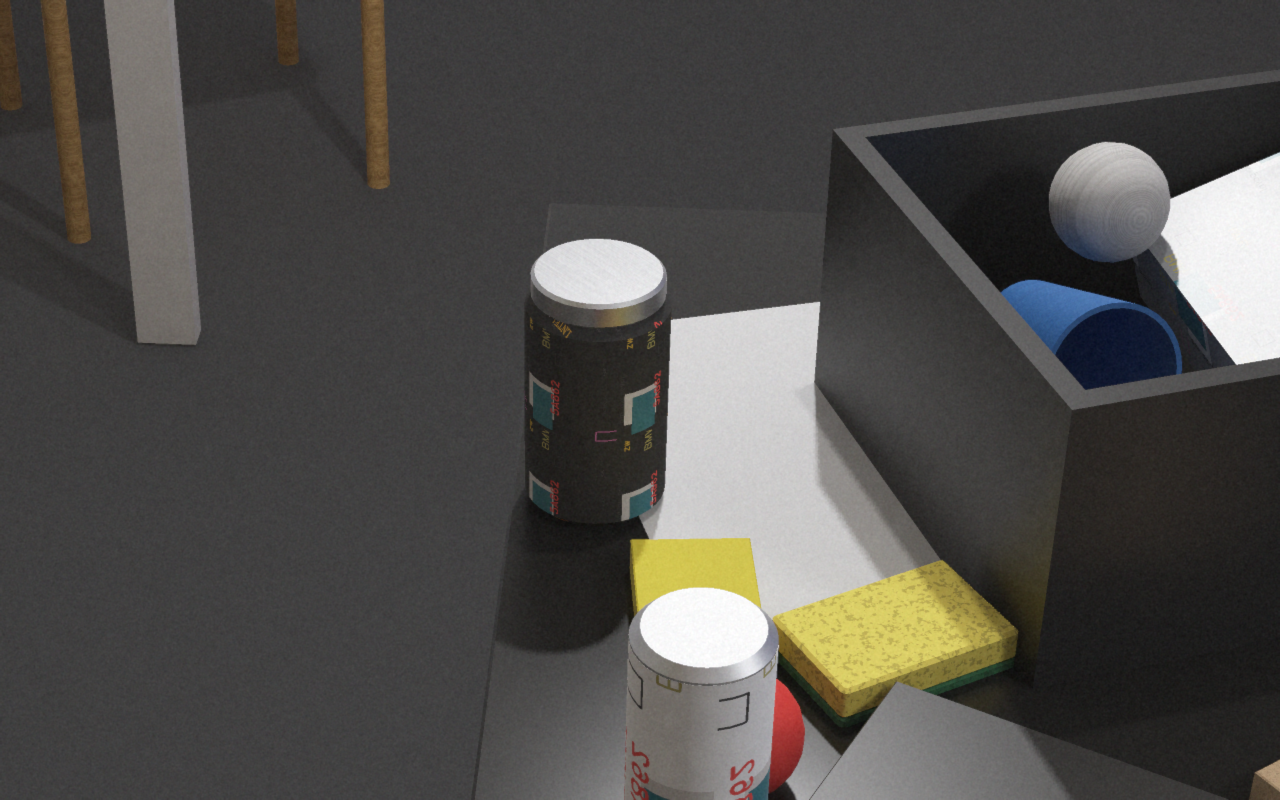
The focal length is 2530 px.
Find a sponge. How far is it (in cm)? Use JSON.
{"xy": [893, 641], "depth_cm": 127.6}
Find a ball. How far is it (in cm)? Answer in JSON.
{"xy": [1109, 202], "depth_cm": 137.6}
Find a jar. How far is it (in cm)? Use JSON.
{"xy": [596, 381], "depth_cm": 133.5}
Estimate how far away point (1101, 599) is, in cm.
126.7
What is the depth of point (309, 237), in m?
3.069
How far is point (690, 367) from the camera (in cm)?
153.3
